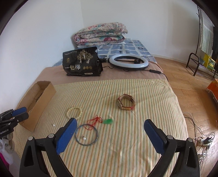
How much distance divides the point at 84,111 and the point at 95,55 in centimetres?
26.5

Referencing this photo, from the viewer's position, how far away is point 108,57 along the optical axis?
62.7 cm

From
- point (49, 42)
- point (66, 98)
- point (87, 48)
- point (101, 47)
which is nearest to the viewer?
point (66, 98)

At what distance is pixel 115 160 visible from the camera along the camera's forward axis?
0.539 feet

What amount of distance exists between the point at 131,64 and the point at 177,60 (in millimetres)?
1778

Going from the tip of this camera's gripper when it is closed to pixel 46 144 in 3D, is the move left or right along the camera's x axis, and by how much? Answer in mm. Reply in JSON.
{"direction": "left", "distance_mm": 58}

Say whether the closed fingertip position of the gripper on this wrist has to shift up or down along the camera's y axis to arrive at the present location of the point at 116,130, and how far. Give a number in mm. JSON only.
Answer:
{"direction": "down", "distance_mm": 67}

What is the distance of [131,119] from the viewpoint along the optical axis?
0.794ft

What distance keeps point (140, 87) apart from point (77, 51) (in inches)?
13.97

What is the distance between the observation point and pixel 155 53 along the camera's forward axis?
1.361 m

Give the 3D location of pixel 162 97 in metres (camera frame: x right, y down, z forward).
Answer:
(0.208, 0.013, 0.281)

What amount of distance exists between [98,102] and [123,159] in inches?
8.04

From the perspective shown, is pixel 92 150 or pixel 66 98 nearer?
pixel 92 150

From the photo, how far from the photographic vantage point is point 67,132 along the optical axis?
0.079m

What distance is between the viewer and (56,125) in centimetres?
24.2

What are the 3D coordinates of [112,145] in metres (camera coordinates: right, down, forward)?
(0.009, 0.136, 0.195)

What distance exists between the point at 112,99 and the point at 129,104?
0.065 m

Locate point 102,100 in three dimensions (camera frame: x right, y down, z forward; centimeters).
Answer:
(-2.6, 2.0, 30.5)

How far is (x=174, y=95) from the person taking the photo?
0.938 ft

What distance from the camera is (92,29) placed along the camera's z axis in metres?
0.835

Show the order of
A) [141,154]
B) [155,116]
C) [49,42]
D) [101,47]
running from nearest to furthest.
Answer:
[141,154] < [155,116] < [49,42] < [101,47]

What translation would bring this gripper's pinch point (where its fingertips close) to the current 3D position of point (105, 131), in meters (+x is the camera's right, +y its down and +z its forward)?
(-0.011, 0.070, 0.098)

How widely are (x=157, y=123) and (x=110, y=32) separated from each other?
111.3cm

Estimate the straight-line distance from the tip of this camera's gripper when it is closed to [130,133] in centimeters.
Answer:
12.7

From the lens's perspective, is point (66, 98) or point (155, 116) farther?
point (66, 98)

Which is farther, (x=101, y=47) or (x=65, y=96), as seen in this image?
(x=101, y=47)

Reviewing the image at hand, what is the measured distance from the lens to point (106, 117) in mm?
258
